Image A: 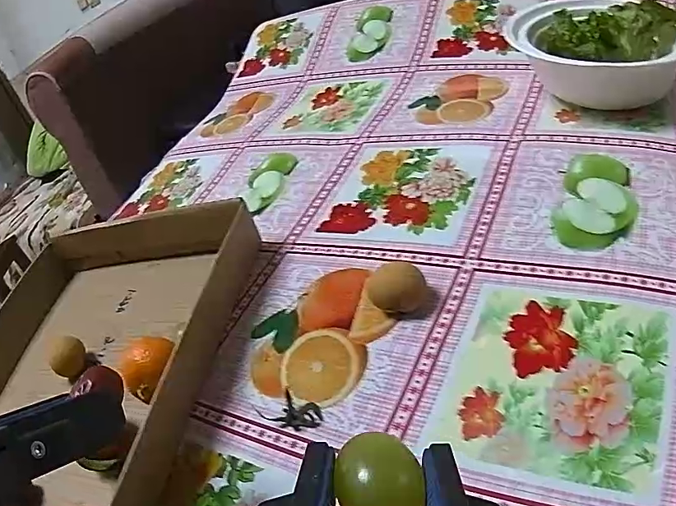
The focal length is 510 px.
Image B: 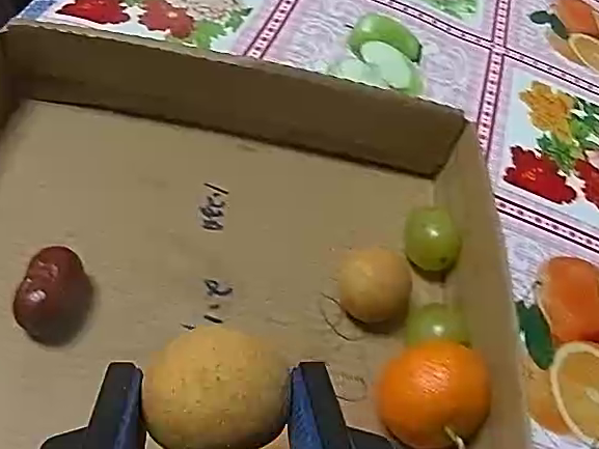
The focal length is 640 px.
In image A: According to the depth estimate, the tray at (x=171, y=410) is 0.22 m from the camera.
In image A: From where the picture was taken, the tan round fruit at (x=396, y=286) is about 0.24 m away.
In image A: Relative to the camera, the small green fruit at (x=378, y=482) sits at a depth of 0.11 m.
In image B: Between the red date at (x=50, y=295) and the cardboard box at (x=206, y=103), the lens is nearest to the red date.
